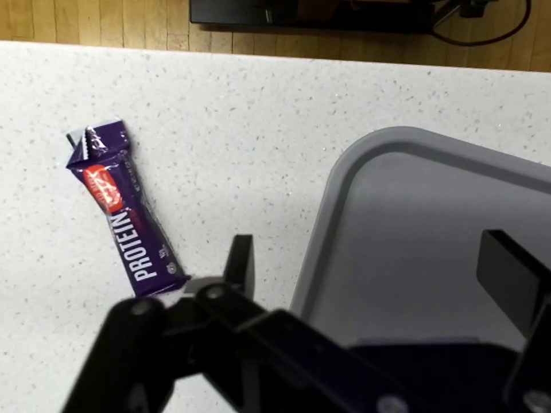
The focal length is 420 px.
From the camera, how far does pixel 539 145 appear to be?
0.324 metres

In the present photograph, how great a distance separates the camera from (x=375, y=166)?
327 millimetres

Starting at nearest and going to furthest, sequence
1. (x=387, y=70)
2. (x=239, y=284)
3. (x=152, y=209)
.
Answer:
(x=239, y=284)
(x=387, y=70)
(x=152, y=209)

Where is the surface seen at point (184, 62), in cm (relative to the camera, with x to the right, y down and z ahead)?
(-6.8, -10.8, 31.5)

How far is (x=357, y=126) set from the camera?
0.323 meters

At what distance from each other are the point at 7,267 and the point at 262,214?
21.3 centimetres

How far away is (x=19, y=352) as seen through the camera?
0.365m

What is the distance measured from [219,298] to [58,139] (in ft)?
0.905

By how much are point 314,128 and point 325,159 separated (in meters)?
0.026

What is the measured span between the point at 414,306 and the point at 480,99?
0.175 metres

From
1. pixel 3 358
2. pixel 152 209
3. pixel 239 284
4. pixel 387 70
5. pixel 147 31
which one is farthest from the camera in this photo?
pixel 147 31

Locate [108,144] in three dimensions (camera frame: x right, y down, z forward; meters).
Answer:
(-0.124, -0.046, 0.315)

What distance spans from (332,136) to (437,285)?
153 millimetres

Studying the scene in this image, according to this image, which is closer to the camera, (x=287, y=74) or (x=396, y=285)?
(x=287, y=74)

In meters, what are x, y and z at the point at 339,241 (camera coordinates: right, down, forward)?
(0.052, 0.029, 0.340)

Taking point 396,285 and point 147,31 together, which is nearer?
point 396,285

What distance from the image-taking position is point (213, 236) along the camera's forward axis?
34.3 cm

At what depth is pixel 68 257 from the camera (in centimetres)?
34.7

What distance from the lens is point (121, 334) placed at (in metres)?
0.098

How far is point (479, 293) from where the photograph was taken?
348 millimetres

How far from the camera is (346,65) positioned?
1.028 ft

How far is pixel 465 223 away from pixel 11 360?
39.9 centimetres
